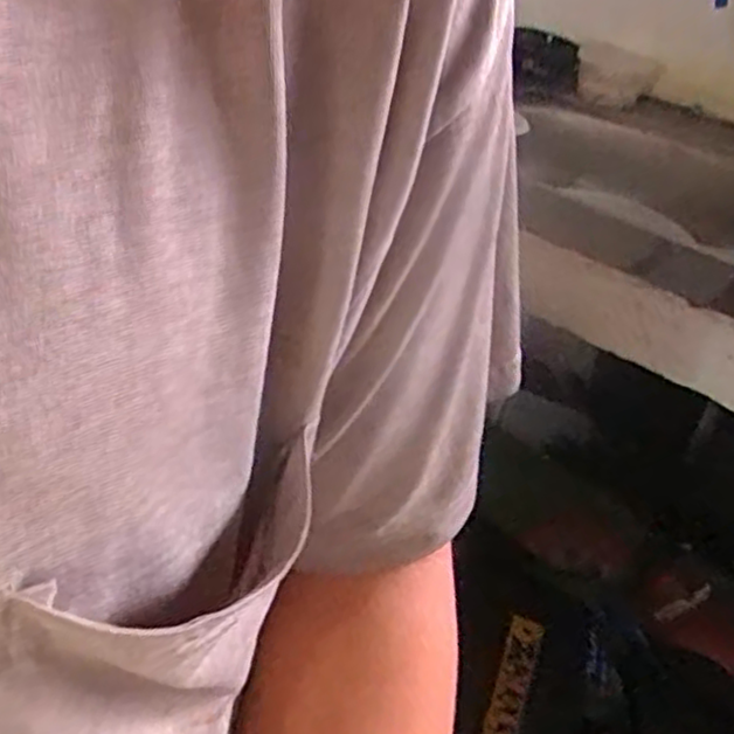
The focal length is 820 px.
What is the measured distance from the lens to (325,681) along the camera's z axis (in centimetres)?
29.9

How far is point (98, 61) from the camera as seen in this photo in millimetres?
149

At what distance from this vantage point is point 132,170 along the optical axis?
0.154m

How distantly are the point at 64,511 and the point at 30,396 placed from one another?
0.025m

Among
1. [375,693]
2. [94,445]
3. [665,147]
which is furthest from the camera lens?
[665,147]

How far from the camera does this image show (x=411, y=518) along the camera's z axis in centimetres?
30.0

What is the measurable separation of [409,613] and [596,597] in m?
1.039

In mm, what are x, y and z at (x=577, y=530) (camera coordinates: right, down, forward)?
(332, 256, 1309)

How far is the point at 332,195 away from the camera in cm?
18.9

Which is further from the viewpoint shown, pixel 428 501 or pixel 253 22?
pixel 428 501

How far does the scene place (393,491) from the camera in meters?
0.286

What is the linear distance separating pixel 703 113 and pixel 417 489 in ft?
3.455

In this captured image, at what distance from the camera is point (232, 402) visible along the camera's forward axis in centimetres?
18.9

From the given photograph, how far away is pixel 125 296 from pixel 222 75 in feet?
0.158

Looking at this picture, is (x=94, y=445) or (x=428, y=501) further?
(x=428, y=501)

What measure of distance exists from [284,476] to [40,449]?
7.9 cm

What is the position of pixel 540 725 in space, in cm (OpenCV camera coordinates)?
(25.6, 52.7, 123.4)

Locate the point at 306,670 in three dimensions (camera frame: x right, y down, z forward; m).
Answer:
(-0.022, 0.109, 0.302)

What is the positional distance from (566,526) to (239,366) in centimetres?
121.4

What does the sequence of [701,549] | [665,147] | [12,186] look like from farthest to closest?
[701,549], [665,147], [12,186]

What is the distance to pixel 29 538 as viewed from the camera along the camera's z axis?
15.7cm

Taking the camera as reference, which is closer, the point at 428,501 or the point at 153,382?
the point at 153,382

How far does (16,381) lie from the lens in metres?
0.147
